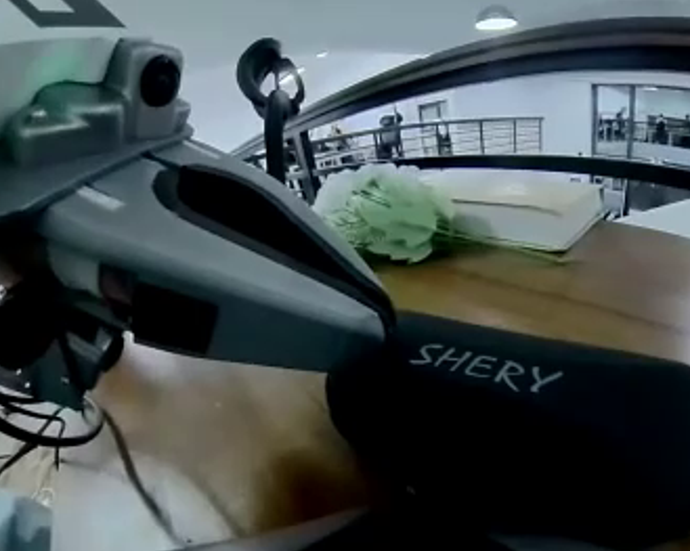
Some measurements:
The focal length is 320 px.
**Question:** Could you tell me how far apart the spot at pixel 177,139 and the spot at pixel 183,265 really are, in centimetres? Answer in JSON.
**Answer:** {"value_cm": 7.5}

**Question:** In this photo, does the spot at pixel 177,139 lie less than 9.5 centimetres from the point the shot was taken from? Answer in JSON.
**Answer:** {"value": false}

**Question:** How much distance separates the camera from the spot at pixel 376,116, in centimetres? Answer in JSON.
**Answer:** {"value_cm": 501.4}

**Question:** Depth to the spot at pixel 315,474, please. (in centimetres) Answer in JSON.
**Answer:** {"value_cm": 12.7}

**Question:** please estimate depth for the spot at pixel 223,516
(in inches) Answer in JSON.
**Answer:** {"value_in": 4.7}

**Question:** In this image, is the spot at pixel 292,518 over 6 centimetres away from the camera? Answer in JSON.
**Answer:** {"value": true}

